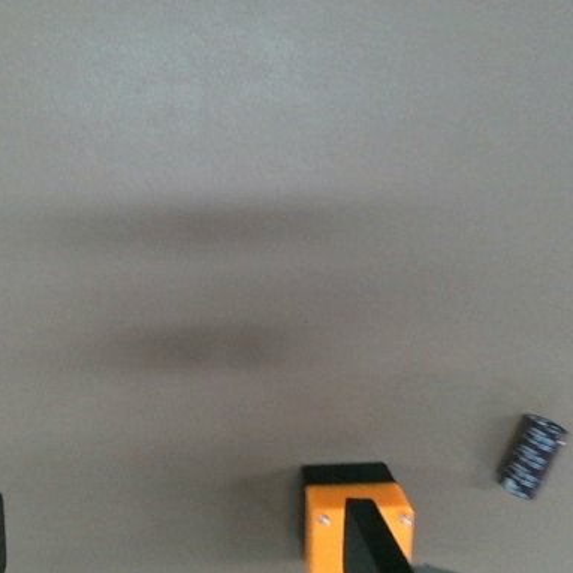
- What do the fingertips have to move, sideways, up/down and forward/back, to reach the point at 328,540 in cm? No need to be exact.
- 9 cm to the right, 15 cm down, 25 cm forward
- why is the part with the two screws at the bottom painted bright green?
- it isn't green, it's orange
- Along the tool's pointing axis, how far past the tip is the small black cylinder at 530,457 in cm? No need to be exact.
- 28 cm
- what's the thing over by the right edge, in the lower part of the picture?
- it's a small dark cylinder with light printing on it, which looks like an electrolytic capacitor.
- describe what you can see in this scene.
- a plain grey surface fills most of the view, with a few soft shadows across it. an orange and black part with two screws pokes in at the bottom, and a small dark cylinder with printing on it lies off to the right. there's also a bit of something dark at the left edge.
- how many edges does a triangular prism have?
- nine edges
